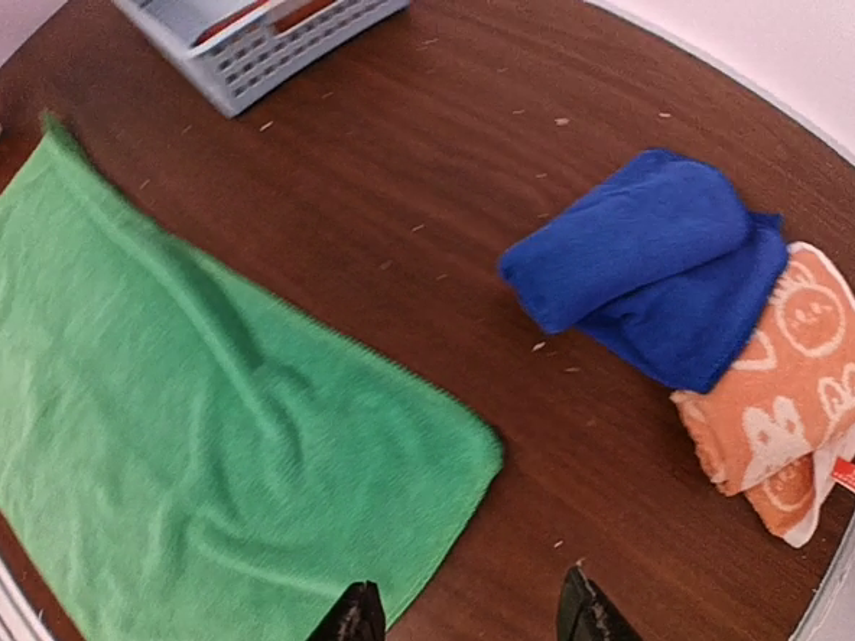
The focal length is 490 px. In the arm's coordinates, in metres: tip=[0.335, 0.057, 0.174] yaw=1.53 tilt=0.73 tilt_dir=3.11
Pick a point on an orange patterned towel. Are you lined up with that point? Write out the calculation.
Orange patterned towel: pixel (795, 404)
Going straight down, the gripper lands at: (474, 541)
Gap right in the image ≈ 0.179 m
Gap up in the image ≈ 0.060 m
Image right, in the arm's axes = (cos(yaw), sin(yaw)) = (cos(1.53), sin(1.53)) = (0.041, 0.999)
Image up, in the arm's axes = (-sin(yaw), cos(yaw)) = (-0.999, 0.041)
Move = gap right × image right + gap up × image up = 0.179 × (0.041, 0.999) + 0.060 × (-0.999, 0.041) = (-0.053, 0.181) m
Goal = tip + move = (0.335, 0.057) + (-0.053, 0.181) = (0.282, 0.238) m
Length of the move = √((-0.053)² + 0.181²) = 0.189 m
Lined up (within 0.02 m)? 0.189 ≥ 0.02, so no
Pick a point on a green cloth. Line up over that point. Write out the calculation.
Green cloth: pixel (214, 462)
Going straight down, the gripper lands at: (474, 541)
Gap right in the image ≈ -0.155 m
Gap up in the image ≈ 0.040 m
Image right, in the arm's axes = (cos(yaw), sin(yaw)) = (cos(1.53), sin(1.53)) = (0.041, 0.999)
Image up, in the arm's axes = (-sin(yaw), cos(yaw)) = (-0.999, 0.041)
Move = gap right × image right + gap up × image up = -0.155 × (0.041, 0.999) + 0.040 × (-0.999, 0.041) = (-0.046, -0.153) m
Goal = tip + move = (0.335, 0.057) + (-0.046, -0.153) = (0.289, -0.096) m
Length of the move = √((-0.046)² + (-0.153)²) = 0.160 m
Lined up before moving (within 0.02 m)? 0.160 ≥ 0.02, so no
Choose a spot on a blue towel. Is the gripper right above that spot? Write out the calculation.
Blue towel: pixel (660, 266)
Going straight down, the gripper lands at: (474, 541)
Gap right in the image ≈ 0.101 m
Gap up in the image ≈ 0.137 m
Image right, in the arm's axes = (cos(yaw), sin(yaw)) = (cos(1.53), sin(1.53)) = (0.041, 0.999)
Image up, in the arm's axes = (-sin(yaw), cos(yaw)) = (-0.999, 0.041)
Move = gap right × image right + gap up × image up = 0.101 × (0.041, 0.999) + 0.137 × (-0.999, 0.041) = (-0.133, 0.107) m
Goal = tip + move = (0.335, 0.057) + (-0.133, 0.107) = (0.202, 0.164) m
Length of the move = √((-0.133)² + 0.107²) = 0.171 m
Lined up (within 0.02 m)? 0.171 ≥ 0.02, so no
